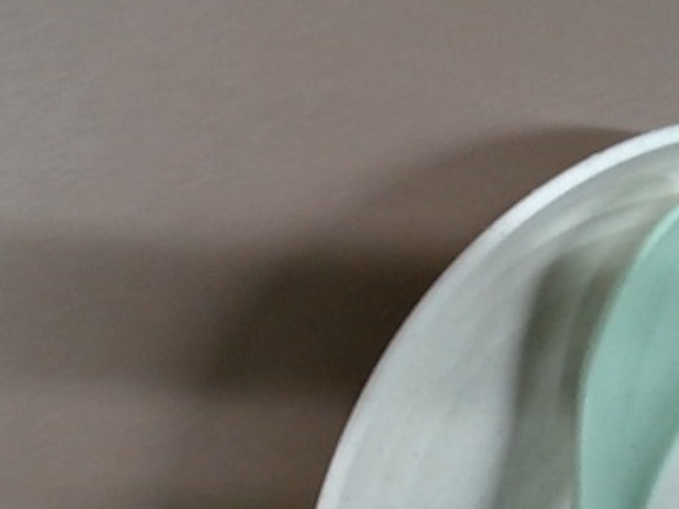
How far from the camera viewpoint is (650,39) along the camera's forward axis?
0.189 metres

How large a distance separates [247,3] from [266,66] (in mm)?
13

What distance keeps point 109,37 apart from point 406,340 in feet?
0.268

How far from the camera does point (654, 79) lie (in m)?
0.190

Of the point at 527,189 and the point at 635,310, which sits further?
the point at 527,189

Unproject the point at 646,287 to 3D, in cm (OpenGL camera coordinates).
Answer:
(5.9, -0.6, -15.7)

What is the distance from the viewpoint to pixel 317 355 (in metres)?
0.175

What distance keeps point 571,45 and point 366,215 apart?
0.059 metres

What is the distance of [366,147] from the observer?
0.176 metres

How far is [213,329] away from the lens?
0.557ft

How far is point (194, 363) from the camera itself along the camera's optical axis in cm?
16.9

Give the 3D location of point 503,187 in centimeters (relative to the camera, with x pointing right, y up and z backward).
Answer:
(3.6, 1.4, -18.3)

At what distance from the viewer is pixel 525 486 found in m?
0.167

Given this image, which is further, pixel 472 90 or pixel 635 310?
pixel 472 90

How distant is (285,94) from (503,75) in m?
0.048

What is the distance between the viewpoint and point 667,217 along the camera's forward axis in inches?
6.09

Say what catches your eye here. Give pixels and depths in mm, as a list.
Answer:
- spoon (652,414): 161 mm
- plate (429,474): 160 mm
